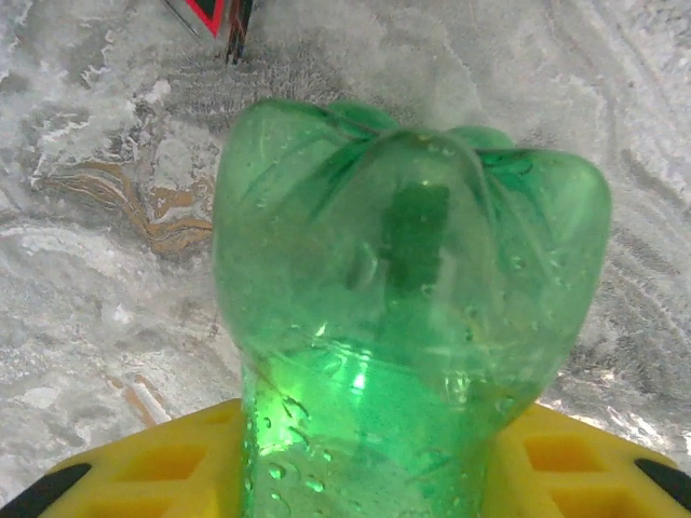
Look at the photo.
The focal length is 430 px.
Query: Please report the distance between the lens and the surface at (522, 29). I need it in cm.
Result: 8.9 centimetres.
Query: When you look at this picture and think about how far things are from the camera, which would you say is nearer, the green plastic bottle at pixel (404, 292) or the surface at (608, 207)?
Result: The green plastic bottle at pixel (404, 292).
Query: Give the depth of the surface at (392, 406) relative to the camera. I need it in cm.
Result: 6.2 centimetres.
